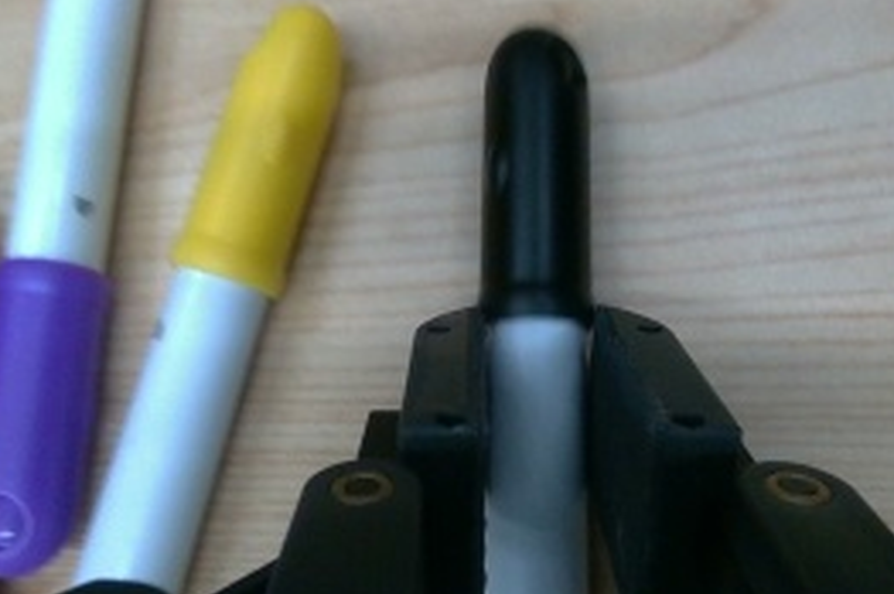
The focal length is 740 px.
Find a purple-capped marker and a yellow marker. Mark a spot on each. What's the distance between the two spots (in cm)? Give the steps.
Purple-capped marker: at (63, 172), depth ≈ 11.8 cm
Yellow marker: at (237, 257), depth ≈ 11.0 cm
Gap across the image ≈ 3.4 cm
Depth gap = 11.8 - 11.0 = 0.8 cm
Total distance = √(gap across the image² + depth gap²) = √(3.4² + 0.8²) = 3.5 cm
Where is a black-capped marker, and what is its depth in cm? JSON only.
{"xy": [534, 356], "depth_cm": 9.1}
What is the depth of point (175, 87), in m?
0.134
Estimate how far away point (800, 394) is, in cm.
10.9
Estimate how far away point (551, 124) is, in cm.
9.4
